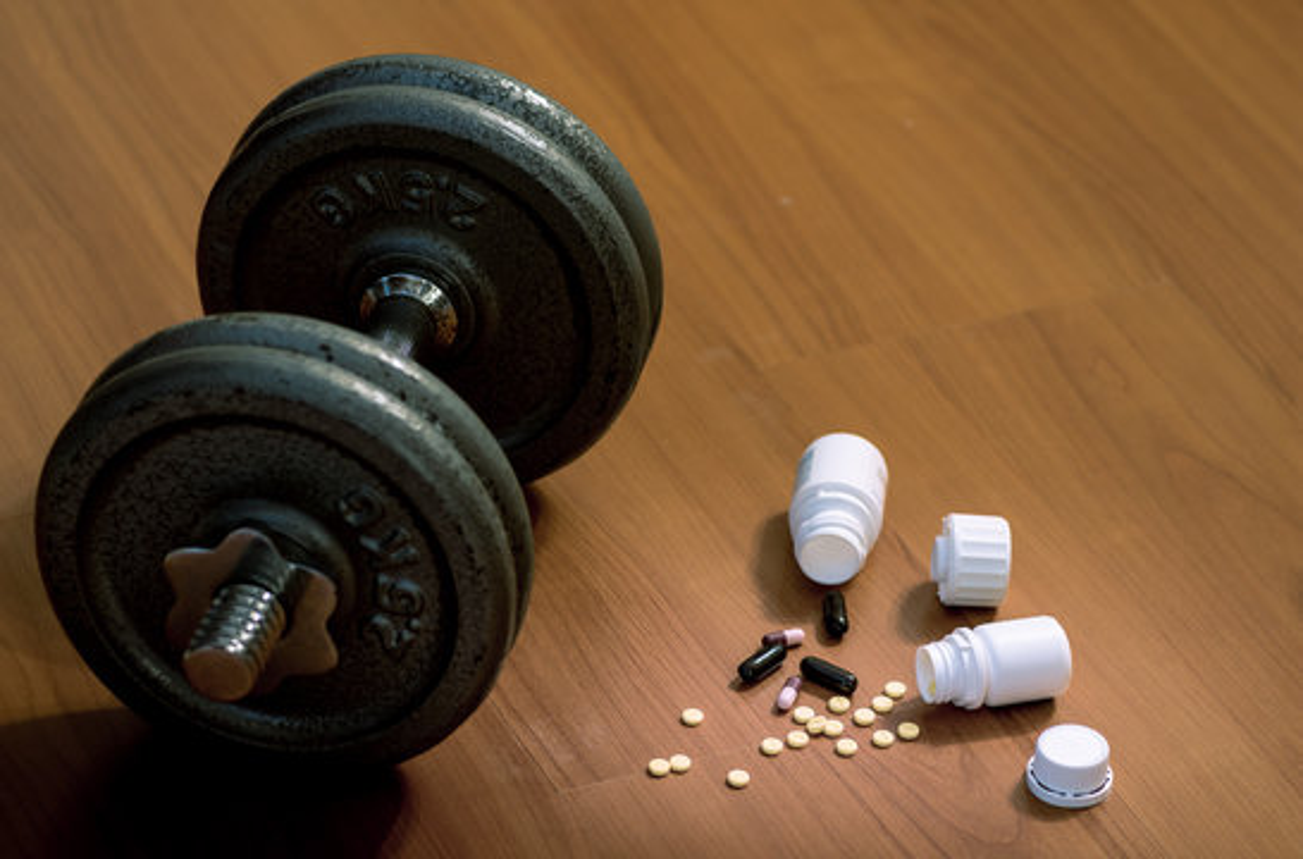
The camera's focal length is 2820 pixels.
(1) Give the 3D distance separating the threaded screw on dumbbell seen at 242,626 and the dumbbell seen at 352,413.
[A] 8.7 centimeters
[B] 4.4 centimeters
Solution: [A]
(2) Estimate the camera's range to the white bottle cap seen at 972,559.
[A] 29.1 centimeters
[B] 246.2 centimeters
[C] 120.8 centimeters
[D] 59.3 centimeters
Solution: [C]
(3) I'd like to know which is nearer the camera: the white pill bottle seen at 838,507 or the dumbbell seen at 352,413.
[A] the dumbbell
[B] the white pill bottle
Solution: [A]
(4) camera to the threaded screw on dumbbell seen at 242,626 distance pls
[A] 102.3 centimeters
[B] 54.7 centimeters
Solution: [A]
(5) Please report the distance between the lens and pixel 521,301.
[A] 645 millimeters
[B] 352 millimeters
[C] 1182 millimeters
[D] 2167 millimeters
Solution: [C]
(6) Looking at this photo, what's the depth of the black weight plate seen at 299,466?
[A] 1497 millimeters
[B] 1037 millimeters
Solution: [B]
